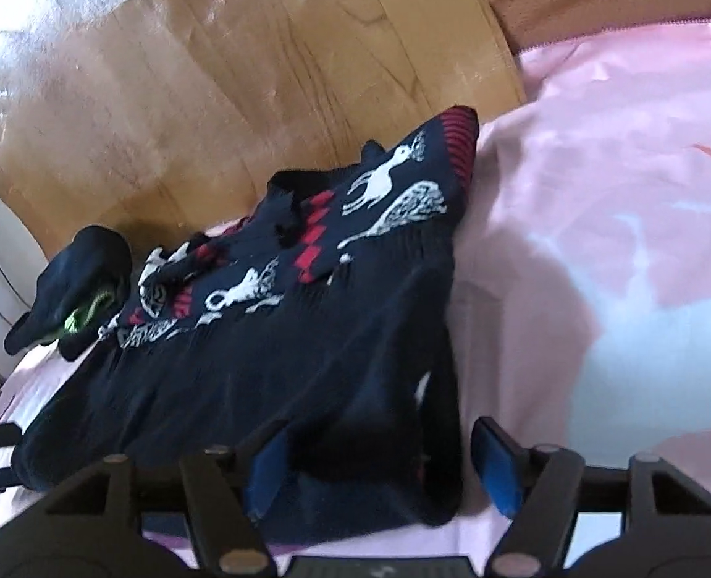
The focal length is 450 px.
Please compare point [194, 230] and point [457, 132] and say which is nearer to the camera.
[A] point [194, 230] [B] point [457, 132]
B
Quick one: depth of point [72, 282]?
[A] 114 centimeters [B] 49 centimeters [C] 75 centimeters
B
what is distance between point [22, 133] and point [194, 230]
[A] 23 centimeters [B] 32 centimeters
B
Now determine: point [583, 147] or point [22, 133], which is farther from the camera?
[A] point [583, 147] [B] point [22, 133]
B
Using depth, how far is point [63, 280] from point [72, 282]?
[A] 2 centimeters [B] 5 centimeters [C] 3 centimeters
C
